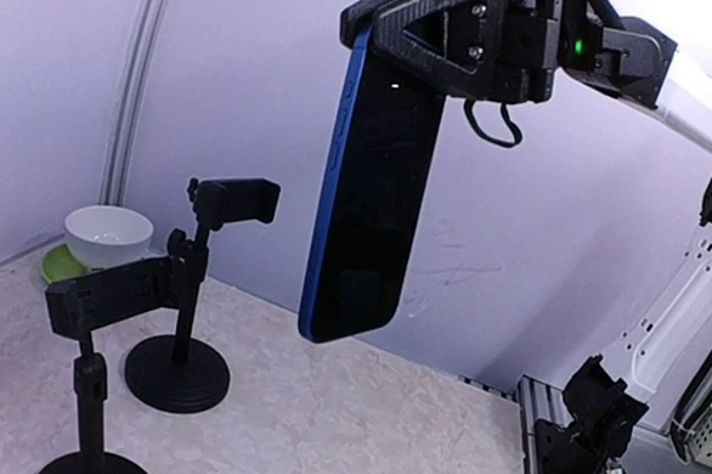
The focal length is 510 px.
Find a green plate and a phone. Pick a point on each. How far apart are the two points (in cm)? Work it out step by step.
Green plate: at (59, 264), depth ≈ 55.9 cm
Phone: at (390, 113), depth ≈ 20.8 cm
Gap in the image plane ≈ 42.6 cm
Depth gap = 55.9 − 20.8 = 35.1 cm
Straight-line distance = √(gap in the image plane² + depth gap²) = √(42.6² + 35.1²) = 55.2 cm
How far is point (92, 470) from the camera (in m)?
0.295
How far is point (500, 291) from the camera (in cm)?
72.3
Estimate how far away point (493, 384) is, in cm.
78.0
